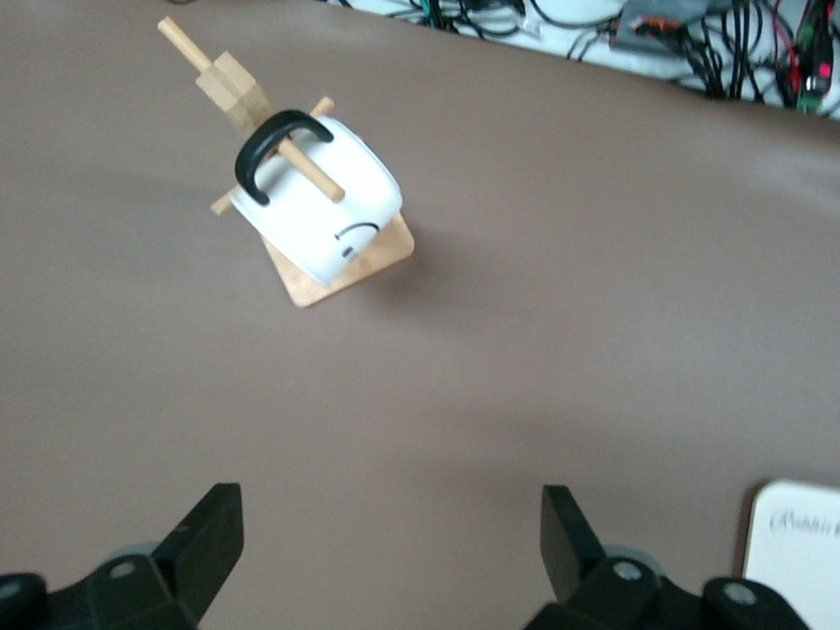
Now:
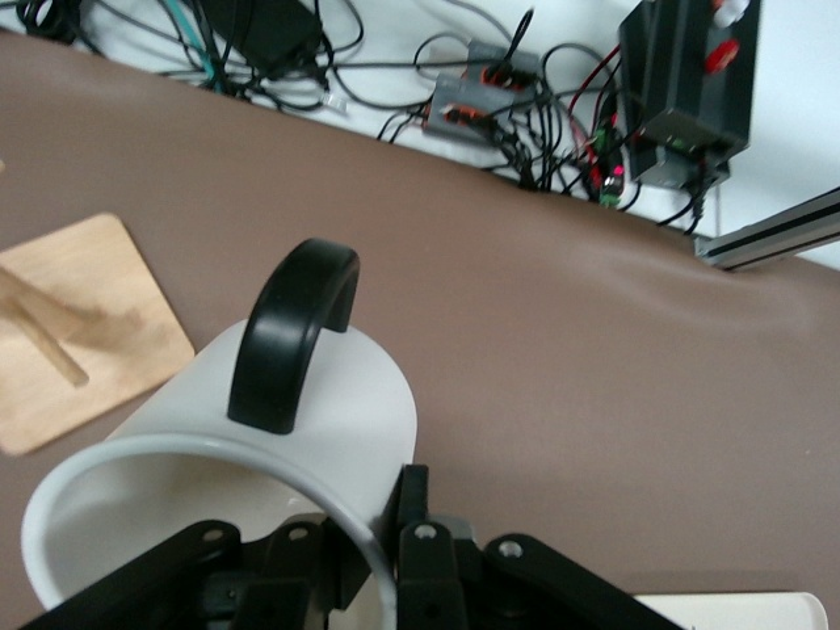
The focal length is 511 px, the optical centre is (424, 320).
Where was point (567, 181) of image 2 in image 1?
[761, 87]
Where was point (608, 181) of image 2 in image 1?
[809, 83]
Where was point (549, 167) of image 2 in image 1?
[740, 73]
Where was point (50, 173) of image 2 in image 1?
[314, 104]
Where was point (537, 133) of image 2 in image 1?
[731, 37]
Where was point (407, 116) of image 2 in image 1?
[596, 32]
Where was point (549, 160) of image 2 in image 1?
[741, 66]
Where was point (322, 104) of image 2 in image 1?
[518, 28]
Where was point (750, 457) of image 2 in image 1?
out of view
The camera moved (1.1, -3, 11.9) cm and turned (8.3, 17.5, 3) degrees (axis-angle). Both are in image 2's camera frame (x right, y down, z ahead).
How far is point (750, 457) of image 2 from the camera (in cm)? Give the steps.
Same point in image 1: out of view, so can't triangulate
Depth by eye ≈ 64.9 cm
